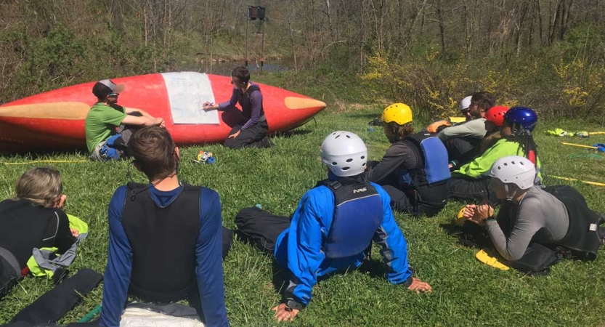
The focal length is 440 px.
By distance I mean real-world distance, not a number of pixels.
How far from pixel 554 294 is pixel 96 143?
17.0ft

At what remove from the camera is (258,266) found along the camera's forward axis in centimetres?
330

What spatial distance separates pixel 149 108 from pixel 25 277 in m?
3.97

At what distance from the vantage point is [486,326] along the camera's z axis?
2797 mm

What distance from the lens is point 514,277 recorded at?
3.32 meters

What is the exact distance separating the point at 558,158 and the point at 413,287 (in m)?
5.24

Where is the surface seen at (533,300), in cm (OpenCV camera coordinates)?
(160, 95, 304)

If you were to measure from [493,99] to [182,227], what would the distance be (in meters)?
4.49

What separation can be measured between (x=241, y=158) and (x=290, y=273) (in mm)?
3336

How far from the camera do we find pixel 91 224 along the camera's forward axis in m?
3.72

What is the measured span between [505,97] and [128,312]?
10.8m

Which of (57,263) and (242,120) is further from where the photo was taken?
(242,120)

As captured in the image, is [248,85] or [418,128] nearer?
[248,85]

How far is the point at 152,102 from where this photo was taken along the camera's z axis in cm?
656

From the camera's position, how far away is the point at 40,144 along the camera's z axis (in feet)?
19.7

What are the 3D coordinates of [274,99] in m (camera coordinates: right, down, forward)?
(-0.48, -1.11, 7.70)

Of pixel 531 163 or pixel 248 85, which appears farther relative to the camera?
pixel 248 85

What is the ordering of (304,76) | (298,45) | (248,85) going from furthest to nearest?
(298,45) > (304,76) > (248,85)

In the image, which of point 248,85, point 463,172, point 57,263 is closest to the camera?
point 57,263

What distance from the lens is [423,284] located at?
3107mm

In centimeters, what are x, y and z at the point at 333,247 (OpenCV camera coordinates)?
(20, 54, 282)

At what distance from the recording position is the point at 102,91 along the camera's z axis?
5395mm

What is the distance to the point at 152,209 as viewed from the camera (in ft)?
6.65
